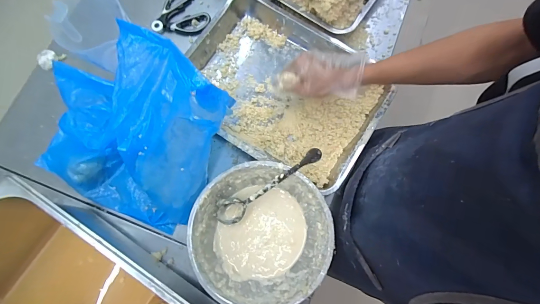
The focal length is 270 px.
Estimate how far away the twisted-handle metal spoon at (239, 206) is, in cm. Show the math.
Opposite edges: (217, 218), (321, 157)
Real size across the view ≈ 21.0 cm
Size in the image = √((321 − 217)² + (218 − 157)²) = 121 px
Distance = focal length × real size ÷ size in the image = 270 × 21.0 ÷ 121 = 46.9 cm
